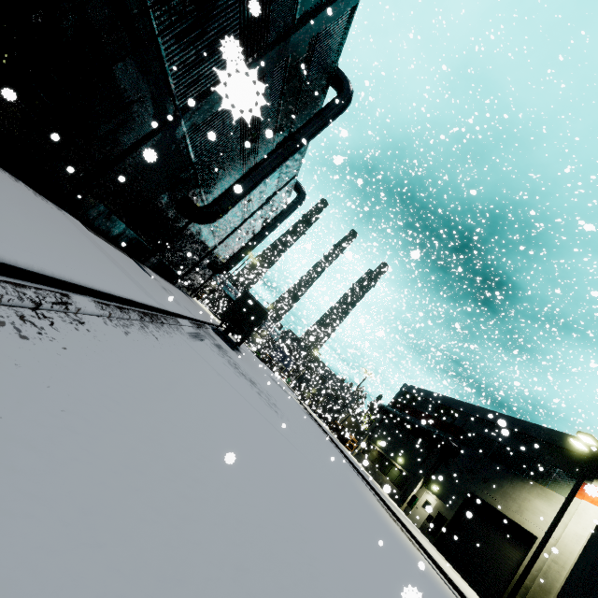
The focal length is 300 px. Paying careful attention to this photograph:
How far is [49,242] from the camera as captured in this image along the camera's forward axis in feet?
16.6

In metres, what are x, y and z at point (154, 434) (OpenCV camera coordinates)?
(-1.57, 1.47, 3.26)

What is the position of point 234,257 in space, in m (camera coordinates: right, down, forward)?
(-6.17, -4.01, 28.83)

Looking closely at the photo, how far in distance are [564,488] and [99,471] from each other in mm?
24771

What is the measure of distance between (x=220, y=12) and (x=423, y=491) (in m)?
31.1

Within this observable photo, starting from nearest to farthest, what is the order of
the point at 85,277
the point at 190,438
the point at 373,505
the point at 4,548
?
the point at 4,548 < the point at 190,438 < the point at 85,277 < the point at 373,505

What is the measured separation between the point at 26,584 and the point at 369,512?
12.6 m

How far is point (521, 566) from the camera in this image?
52.7ft

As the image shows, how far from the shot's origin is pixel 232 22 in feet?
30.1

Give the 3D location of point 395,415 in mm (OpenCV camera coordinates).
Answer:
(10582, 12730, 32719)

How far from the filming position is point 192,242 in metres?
21.0

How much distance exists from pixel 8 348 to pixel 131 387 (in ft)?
4.74

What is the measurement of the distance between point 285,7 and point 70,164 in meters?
8.94

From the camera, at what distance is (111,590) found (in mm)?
1569

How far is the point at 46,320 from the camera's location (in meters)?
3.34

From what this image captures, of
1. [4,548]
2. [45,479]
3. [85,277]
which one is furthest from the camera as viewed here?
[85,277]

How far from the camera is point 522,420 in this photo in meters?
22.1

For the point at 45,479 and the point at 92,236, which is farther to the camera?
the point at 92,236

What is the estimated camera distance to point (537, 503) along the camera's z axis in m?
17.7

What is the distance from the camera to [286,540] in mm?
3693

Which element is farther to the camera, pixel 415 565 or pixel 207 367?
pixel 415 565

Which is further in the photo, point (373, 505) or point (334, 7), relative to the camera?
point (373, 505)

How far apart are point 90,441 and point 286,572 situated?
95.1 inches
